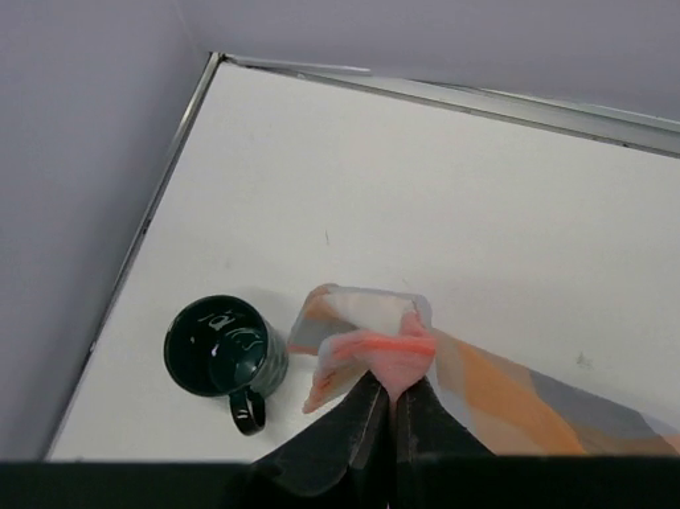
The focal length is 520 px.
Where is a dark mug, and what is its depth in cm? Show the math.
Location: (221, 347)
Edges: (176, 316), (273, 389)
Span in pixels = sqrt((273 - 176)^2 + (389 - 316)^2) = 121 px
Real span: about 10.8 cm
Depth = focal length * real span / span in pixels = 520 * 10.8 / 121 = 46.4 cm
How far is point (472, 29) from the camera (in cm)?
53.8
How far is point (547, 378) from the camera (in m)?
0.510
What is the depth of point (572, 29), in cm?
50.7
